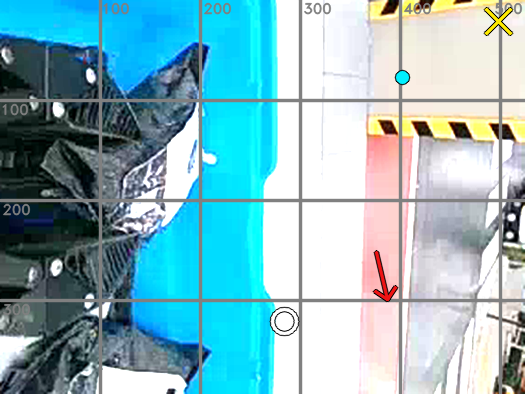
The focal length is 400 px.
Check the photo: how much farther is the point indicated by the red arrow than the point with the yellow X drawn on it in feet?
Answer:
About 3.9ft.
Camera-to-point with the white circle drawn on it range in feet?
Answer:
About 1.4ft.
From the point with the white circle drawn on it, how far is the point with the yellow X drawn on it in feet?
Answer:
About 6.5ft.
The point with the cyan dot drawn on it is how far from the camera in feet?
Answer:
About 6.9ft.
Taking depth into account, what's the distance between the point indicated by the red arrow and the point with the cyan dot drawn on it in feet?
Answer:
About 5.4ft.
